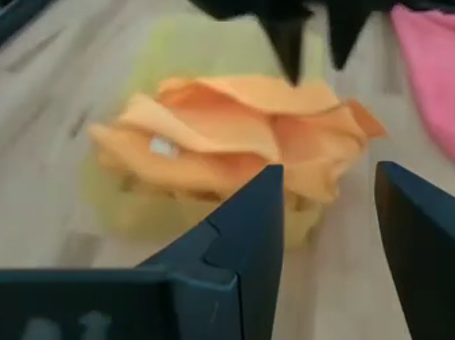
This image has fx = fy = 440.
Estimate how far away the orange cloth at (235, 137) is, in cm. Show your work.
Physical size: about 22.1 cm
Opposite edges: (90, 133), (366, 141)
Size in pixels = sqrt((366 - 90)^2 + (141 - 133)^2) = 276 px
Distance from the camera = focal length * physical size / size in pixels = 440 * 22.1 / 276 = 35.2 cm
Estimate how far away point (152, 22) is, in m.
0.597
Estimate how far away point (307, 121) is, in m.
0.376
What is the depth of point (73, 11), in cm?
59.1
